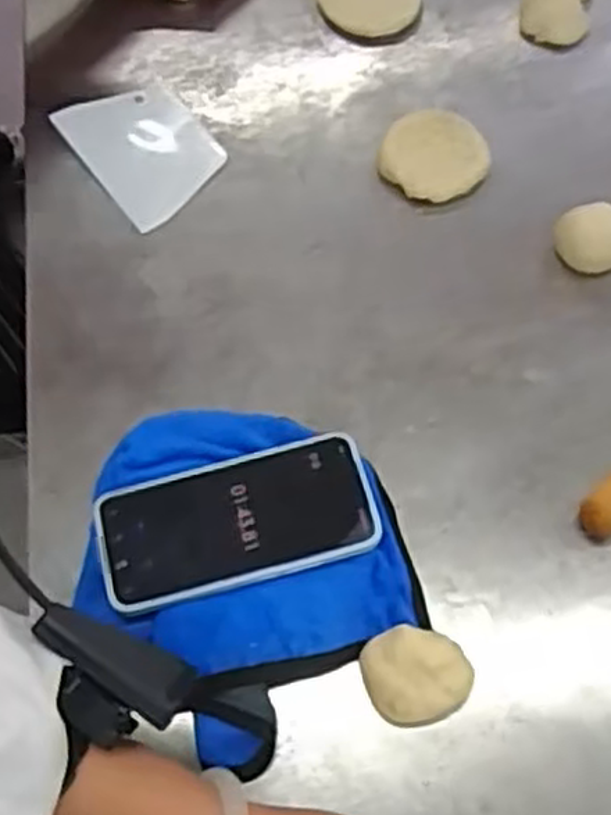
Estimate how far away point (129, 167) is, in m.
0.67
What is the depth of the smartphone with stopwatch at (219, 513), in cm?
53.6
